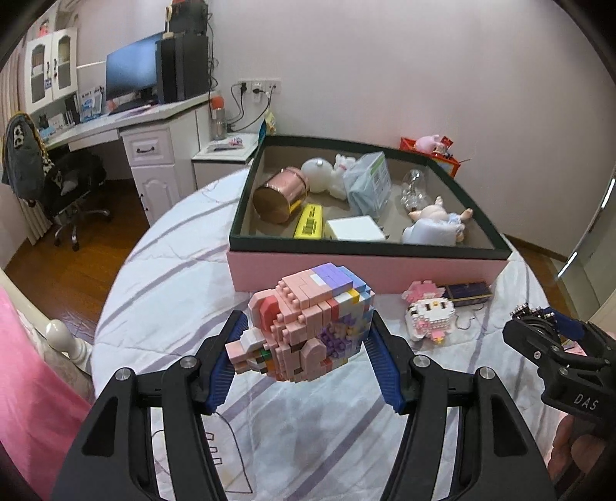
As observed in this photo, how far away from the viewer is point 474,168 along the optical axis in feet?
3.973

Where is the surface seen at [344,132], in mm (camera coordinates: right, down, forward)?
(242, -695, 1223)

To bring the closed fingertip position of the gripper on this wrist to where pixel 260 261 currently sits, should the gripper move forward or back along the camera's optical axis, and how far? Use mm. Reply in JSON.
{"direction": "forward", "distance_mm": 38}

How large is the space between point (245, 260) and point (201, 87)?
1276 mm

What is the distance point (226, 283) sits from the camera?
193 mm

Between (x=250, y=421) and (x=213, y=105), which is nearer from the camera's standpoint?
(x=250, y=421)

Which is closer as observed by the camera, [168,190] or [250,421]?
[250,421]

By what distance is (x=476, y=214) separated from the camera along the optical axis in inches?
9.31

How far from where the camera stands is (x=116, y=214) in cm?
132.9

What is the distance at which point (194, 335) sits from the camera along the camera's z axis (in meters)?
0.155

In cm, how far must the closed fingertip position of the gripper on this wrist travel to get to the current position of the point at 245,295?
7.5

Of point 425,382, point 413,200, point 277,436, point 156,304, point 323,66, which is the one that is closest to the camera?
point 425,382

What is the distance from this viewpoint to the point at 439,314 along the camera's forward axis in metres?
0.162

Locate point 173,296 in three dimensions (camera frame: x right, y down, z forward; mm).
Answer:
(-107, 36, 175)

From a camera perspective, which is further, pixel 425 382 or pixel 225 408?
pixel 225 408

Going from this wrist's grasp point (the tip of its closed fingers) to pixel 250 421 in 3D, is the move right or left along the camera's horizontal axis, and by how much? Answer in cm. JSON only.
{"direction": "left", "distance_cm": 3.2}

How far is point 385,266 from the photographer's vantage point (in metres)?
0.176

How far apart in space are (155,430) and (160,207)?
1221 millimetres

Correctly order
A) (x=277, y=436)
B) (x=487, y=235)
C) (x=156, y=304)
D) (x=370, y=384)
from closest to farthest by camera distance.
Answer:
(x=277, y=436) < (x=370, y=384) < (x=156, y=304) < (x=487, y=235)

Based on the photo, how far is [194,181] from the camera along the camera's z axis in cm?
111.2

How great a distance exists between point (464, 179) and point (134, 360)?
1.782 metres

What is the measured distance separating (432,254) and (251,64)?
1371 millimetres

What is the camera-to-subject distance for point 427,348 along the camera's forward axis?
16.5 cm

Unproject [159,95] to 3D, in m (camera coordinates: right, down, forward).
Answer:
(-0.700, -0.776, 0.813)

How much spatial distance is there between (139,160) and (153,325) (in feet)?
3.552

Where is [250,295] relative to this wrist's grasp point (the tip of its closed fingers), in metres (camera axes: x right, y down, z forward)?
(-0.043, -0.001, 0.059)

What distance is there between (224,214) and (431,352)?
0.827 ft
